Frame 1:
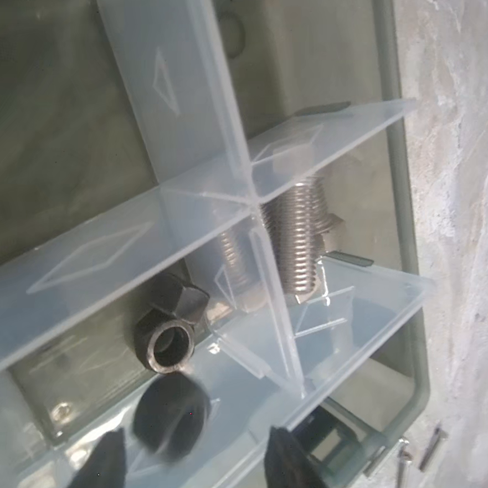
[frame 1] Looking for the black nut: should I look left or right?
left
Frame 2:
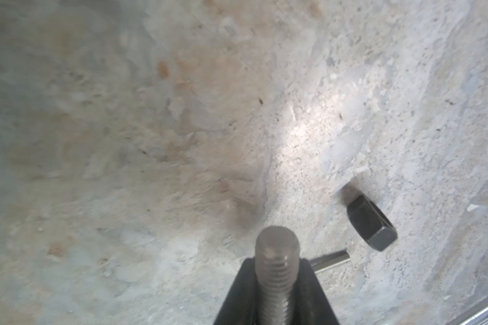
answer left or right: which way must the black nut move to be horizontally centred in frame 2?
left
